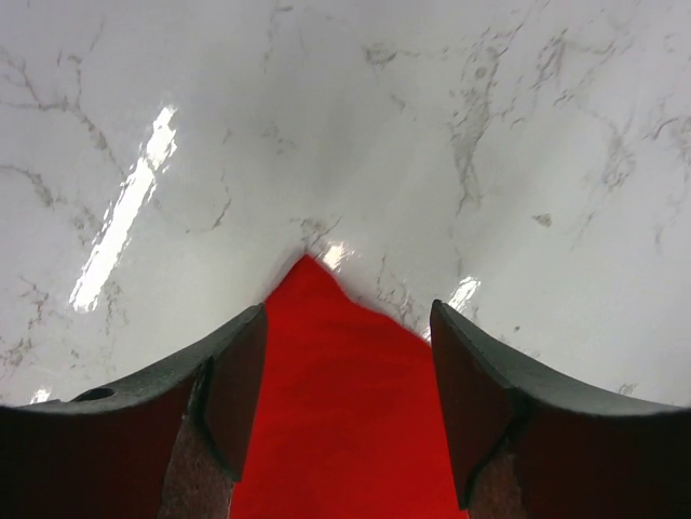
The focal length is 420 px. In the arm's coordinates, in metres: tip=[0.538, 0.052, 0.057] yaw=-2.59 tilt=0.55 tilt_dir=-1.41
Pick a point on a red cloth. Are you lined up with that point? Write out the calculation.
Red cloth: at (349, 442)
Spot straight below the gripper: (325, 267)
Error right in the picture ≈ 0.011 m
Error up in the picture ≈ -0.106 m
Picture right, in the arm's axes = (cos(yaw), sin(yaw)) = (cos(-2.59), sin(-2.59)) = (-0.852, -0.524)
Picture up, in the arm's axes = (-sin(yaw), cos(yaw)) = (0.524, -0.852)
Move = error right * picture right + error up * picture up = 0.011 * (-0.852, -0.524) + (-0.106) * (0.524, -0.852) = (-0.065, 0.085) m
New position = tip + move = (0.538, 0.052) + (-0.065, 0.085) = (0.473, 0.137) m
Length of the move = sqrt((-0.065)^2 + 0.085^2) = 0.107 m
Lined up (within 0.02 m)? 0.107 >= 0.02, so no
